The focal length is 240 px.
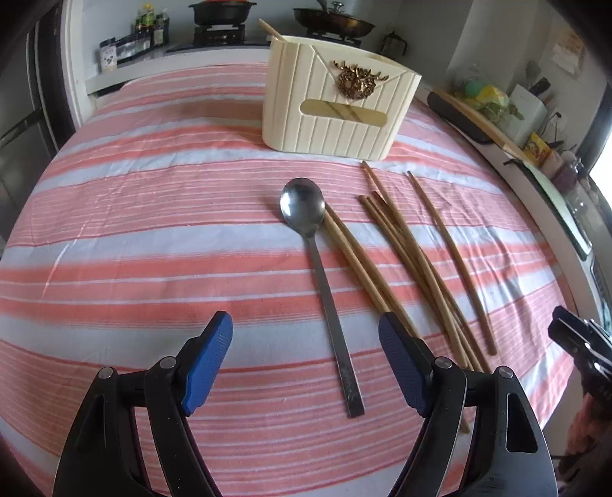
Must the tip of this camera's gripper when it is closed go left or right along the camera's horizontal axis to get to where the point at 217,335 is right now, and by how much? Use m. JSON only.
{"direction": "left", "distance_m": 0.037}

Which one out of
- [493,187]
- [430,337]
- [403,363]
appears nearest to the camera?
[403,363]

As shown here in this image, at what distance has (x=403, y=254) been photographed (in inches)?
7.34

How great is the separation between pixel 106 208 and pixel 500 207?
21.22 inches

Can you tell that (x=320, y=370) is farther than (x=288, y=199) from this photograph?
No

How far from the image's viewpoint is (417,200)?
240 mm

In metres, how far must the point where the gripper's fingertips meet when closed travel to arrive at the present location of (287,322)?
0.016

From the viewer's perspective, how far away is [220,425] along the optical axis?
0.098 m

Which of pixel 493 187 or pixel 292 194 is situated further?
pixel 493 187

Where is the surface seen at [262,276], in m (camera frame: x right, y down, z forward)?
(-0.027, 0.016, 0.156)

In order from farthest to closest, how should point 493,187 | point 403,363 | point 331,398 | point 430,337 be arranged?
point 493,187, point 430,337, point 331,398, point 403,363

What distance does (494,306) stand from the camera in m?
0.177

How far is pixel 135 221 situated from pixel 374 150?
0.853ft

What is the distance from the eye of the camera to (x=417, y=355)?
2.97 inches

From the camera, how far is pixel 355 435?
4.14 inches

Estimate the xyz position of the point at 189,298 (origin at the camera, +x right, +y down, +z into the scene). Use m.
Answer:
(-0.073, 0.029, 0.137)

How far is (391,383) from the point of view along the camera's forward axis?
0.417 ft

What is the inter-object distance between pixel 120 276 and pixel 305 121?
0.217 metres

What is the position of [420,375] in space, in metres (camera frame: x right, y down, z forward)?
(0.040, 0.042, 0.066)

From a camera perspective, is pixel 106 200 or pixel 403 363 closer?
pixel 403 363

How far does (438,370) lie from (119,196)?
0.864 feet

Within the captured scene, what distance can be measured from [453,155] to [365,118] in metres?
0.259

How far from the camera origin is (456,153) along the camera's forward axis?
36.3cm

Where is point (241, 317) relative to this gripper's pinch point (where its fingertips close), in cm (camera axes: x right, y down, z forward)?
(-3.8, 0.5, 0.7)

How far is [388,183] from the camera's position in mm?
243

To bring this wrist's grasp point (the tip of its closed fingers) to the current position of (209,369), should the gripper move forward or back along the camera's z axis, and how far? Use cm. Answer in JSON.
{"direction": "back", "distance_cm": 5.0}

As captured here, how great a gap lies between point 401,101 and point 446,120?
1.490ft
